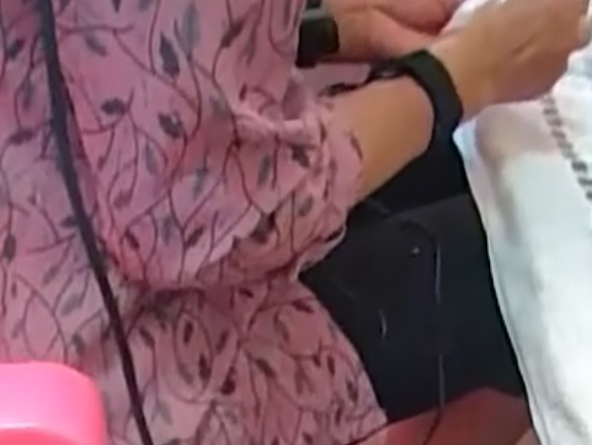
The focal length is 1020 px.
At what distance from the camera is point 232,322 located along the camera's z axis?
1.940 ft

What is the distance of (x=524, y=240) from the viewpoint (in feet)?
2.111

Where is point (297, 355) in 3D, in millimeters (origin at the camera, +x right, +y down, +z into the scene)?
(1, 81, 614)

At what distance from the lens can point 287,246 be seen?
0.511 meters

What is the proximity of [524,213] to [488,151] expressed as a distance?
7.2 centimetres

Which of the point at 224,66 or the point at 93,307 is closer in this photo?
the point at 224,66

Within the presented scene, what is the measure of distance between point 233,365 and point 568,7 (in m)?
0.312

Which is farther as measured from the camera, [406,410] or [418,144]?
[406,410]

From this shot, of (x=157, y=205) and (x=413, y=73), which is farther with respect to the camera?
(x=413, y=73)

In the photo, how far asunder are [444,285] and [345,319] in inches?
2.93

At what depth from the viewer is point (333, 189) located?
0.529 meters

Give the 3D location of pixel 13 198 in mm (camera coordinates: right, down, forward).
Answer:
(-142, -12, 514)

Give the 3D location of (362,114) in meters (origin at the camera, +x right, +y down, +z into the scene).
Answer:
(0.036, -0.059, 0.558)

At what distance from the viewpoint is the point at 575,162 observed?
710mm

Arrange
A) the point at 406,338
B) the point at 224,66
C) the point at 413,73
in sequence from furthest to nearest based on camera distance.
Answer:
1. the point at 406,338
2. the point at 413,73
3. the point at 224,66

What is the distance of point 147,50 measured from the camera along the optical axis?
43.5 cm

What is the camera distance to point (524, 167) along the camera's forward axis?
699 mm

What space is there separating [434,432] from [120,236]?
29.9 cm

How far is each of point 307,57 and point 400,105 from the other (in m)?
0.169

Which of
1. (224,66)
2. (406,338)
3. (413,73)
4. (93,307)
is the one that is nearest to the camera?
(224,66)

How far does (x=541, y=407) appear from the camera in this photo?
1.785ft

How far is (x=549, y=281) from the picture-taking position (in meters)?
0.598

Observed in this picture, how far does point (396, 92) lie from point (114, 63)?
18.4 centimetres
